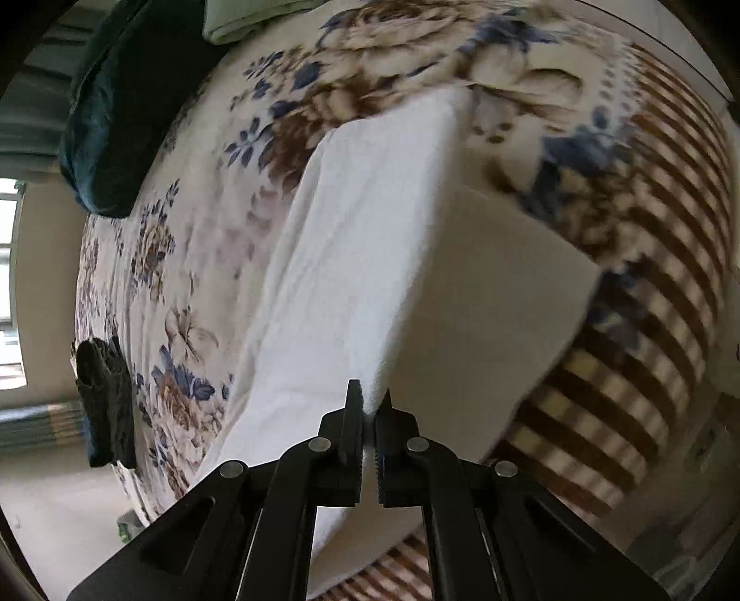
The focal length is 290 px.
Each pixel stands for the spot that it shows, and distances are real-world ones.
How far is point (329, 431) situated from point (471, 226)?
0.10 m

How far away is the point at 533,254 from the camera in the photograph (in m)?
0.11

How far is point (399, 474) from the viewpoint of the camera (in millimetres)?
64

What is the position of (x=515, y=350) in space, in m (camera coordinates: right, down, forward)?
(0.070, 0.016, 0.120)

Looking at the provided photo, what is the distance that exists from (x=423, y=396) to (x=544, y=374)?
6.5 centimetres

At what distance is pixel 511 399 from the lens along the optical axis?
0.13m

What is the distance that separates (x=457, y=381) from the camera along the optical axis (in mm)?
124

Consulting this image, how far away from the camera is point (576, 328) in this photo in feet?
0.37

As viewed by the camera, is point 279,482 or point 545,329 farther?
point 545,329

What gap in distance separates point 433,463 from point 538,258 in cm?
10.4

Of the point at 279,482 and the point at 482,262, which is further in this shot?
the point at 482,262

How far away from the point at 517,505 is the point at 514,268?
0.327 feet

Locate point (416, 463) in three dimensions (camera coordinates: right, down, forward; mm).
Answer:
(13, 38, 66)

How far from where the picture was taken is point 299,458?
6.6 centimetres

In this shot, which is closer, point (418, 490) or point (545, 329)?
point (418, 490)

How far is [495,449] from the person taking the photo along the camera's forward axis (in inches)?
5.25

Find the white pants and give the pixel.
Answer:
(352, 259)

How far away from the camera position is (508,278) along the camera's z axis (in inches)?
4.56
